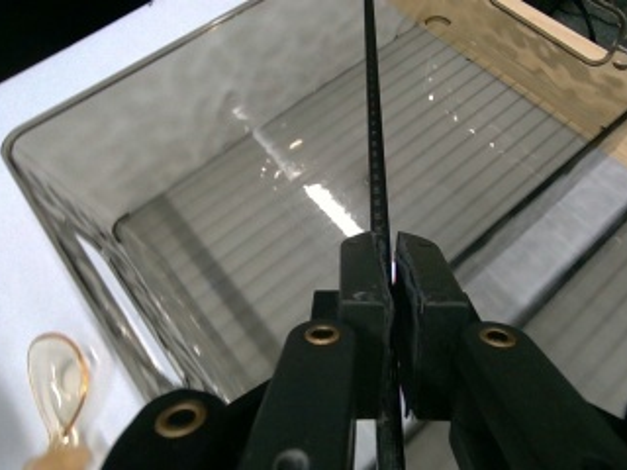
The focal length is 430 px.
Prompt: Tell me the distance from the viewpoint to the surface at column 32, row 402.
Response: 20.8 cm.

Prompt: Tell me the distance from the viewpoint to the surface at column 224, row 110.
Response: 23.7 cm.

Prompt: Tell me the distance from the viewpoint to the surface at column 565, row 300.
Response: 19.6 cm.

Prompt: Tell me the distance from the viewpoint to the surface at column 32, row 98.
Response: 29.6 cm.

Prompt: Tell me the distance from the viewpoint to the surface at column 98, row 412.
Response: 20.3 cm.

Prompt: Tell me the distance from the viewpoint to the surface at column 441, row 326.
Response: 7.2 cm.

